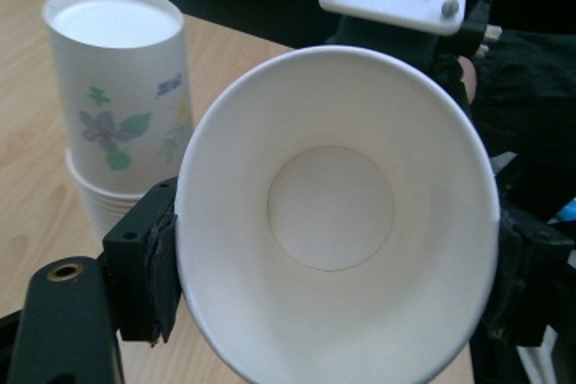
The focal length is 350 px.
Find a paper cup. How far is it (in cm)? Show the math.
Position in the image: (116, 37)
Endpoints: (63, 100), (188, 89)
Size in pixels = √((188 − 63)² + (100 − 89)²) = 125 px
Physical size ≈ 5.4 cm
Distance = focal length × physical size / size in pixels = 350 × 5.4 / 125 = 15.1 cm
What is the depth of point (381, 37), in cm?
16.4
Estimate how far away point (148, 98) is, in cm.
15.1
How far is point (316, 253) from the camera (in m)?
0.119
